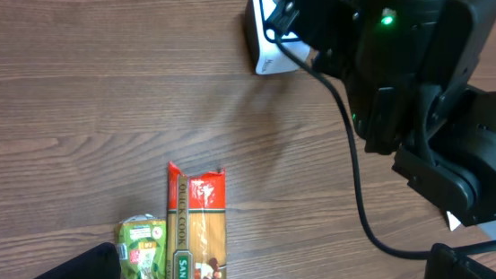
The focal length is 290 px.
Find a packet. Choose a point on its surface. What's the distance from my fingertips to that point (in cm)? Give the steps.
Where the fingertips would meet: pixel (265, 260), depth: about 9.5 cm
Packet: pixel (197, 196), depth: about 38.8 cm
Ahead = object depth - fingertip depth = 38.8 - 9.5 = 29.3 cm
Right of the fingertips: about -9.3 cm
Down from the fingertips: about 1.8 cm
Straight-line distance = sqrt(ahead^2 + right^2 + down^2) = sqrt(29.3^2 + (-9.3)^2 + 1.8^2) = 30.8 cm
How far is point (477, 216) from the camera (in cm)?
19.8
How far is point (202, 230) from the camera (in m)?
0.385
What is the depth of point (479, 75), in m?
0.674
